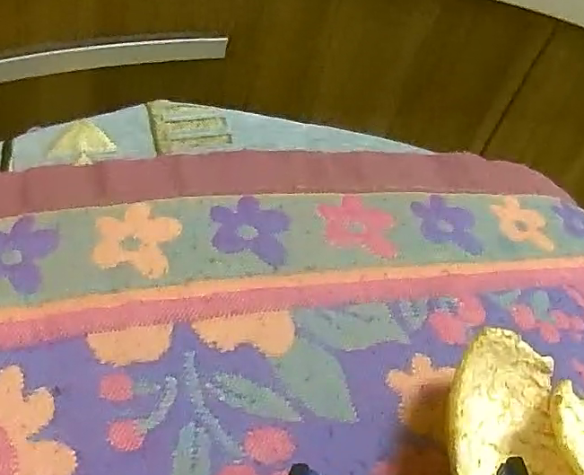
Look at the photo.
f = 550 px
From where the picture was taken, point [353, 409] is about 14.0 cm away.
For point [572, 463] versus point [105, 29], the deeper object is point [105, 29].
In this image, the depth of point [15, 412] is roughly 12.2 cm.
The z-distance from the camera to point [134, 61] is 22.5 cm.
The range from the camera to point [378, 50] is 28.8 cm.
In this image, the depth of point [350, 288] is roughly 17.1 cm.
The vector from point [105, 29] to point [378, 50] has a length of 14.6 cm.
